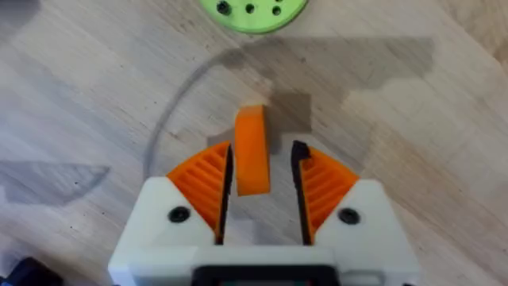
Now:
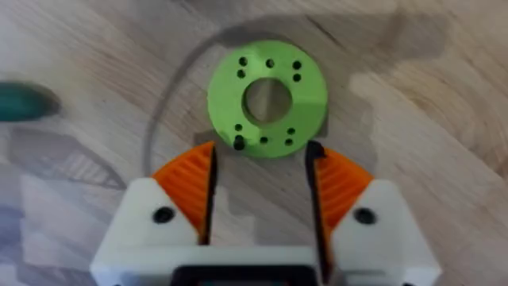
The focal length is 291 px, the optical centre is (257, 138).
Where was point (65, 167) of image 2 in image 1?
[39, 53]
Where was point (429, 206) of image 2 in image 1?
[425, 98]
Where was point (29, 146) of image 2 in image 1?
[0, 29]
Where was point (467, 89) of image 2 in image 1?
out of view
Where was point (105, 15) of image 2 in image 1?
out of view
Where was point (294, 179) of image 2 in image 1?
[283, 66]
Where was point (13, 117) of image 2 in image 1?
out of view
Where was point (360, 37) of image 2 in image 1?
out of view
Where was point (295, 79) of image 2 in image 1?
out of view
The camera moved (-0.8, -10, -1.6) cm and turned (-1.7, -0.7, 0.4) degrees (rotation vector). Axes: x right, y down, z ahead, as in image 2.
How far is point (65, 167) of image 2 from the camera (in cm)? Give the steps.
In image 1: (39, 53)
Lens distortion: small
Corrected for the turn = (39, 53) rotated by (1.7, 0.7, -0.4) degrees = (42, 46)
Parallax in y = 46 − 167 = -121 px
Pixels from centre = 46 − 138 = -92 px
Depth = (focal length × move down − pixels from centre × move ahead) ÷ parallax = (291 × (-10) − (-92) × (-1.6)) ÷ (-121) = (-2910 − 147.2) ÷ (-121) = -3057.2 ÷ (-121) = 25.3 cm
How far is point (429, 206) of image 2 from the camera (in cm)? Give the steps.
In image 1: (425, 98)
Lens distortion: small
Corrected for the turn = (425, 98) rotated by (1.7, 0.7, -0.4) degrees = (430, 88)
Parallax in y = 88 − 206 = -118 px
Pixels from centre = 88 − 138 = -50 px
Depth = (focal length × move down − pixels from centre × move ahead) ÷ parallax = (291 × (-10) − (-50) × (-1.6)) ÷ (-118) = (-2910 − 80) ÷ (-118) = -2990 ÷ (-118) = 25.3 cm
